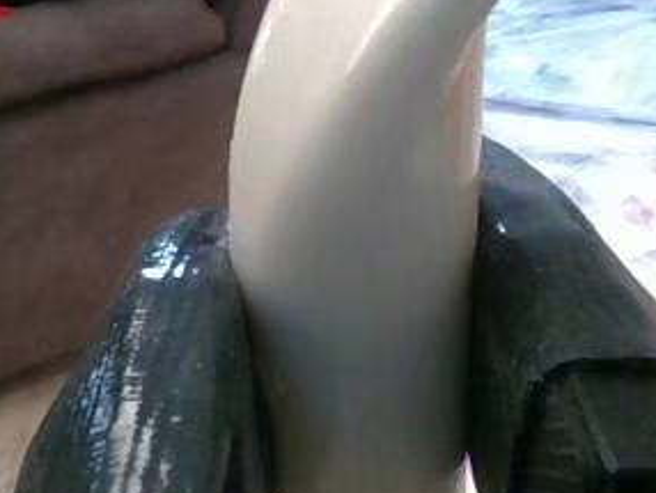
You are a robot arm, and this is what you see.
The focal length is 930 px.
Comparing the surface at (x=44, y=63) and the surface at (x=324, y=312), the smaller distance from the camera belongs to the surface at (x=324, y=312).
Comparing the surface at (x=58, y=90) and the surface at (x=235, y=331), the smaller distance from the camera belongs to the surface at (x=235, y=331).
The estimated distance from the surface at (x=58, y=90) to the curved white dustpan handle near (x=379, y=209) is 0.98 meters.
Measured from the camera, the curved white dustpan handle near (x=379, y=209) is 0.07 meters away.
